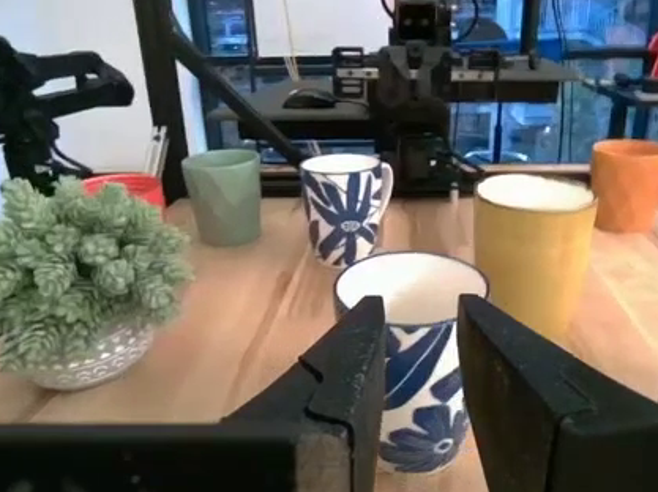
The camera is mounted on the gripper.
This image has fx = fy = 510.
fingers to the mug at column 418, row 281 how far
A rough figure will do. The mug at column 418, row 281 sits 20 centimeters from the gripper's fingertips.
In the image from the wrist camera, what shift lines the gripper up on the patterned grey pot at column 97, row 368? A rough figure will do. Before approaching the patterned grey pot at column 97, row 368, the arm must first move 20 centimeters left and 15 centimeters down.
If we only count the gripper's forward direction, how far is the patterned grey pot at column 97, row 368 from the fingertips? A rough figure will do. The patterned grey pot at column 97, row 368 lies ahead of the gripper tips, along the gripper axis, by 19 centimeters.
